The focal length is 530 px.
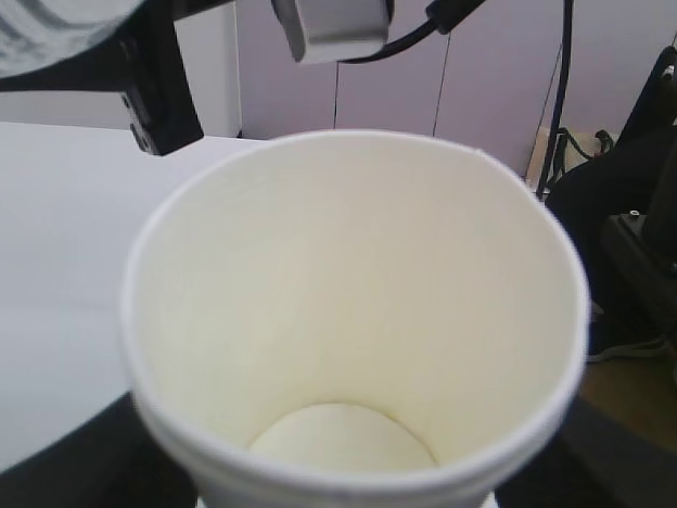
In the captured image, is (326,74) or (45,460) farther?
(326,74)

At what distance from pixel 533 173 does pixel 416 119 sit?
1.512 feet

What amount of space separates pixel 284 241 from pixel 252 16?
1.840 meters

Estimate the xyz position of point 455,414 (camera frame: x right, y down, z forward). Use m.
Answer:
(0.026, 0.036, 0.123)

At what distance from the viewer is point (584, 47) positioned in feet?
5.548

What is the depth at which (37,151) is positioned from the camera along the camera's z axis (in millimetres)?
513

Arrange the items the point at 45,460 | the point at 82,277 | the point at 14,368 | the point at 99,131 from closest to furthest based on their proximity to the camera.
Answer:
the point at 45,460 < the point at 14,368 < the point at 82,277 < the point at 99,131

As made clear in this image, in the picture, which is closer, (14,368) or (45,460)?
(45,460)

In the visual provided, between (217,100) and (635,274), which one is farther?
(217,100)

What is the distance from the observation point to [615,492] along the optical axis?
2.57 inches

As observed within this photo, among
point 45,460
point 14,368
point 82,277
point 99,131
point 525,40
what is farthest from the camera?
point 525,40

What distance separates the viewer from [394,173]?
0.110 m

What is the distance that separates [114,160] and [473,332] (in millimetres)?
472

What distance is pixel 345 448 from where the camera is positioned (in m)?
0.139

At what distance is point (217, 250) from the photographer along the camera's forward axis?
10.1 centimetres

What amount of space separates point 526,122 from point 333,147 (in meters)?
1.891

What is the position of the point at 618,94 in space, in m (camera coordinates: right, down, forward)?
(0.930, -0.528, 1.775)

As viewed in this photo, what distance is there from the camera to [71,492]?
0.066 m

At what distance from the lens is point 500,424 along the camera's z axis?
0.100 metres

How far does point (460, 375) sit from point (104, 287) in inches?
11.32

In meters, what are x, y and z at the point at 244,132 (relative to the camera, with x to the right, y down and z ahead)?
(-0.353, -0.455, 1.993)

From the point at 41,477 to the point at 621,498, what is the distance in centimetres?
7.1

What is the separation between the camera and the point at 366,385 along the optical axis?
0.143 meters
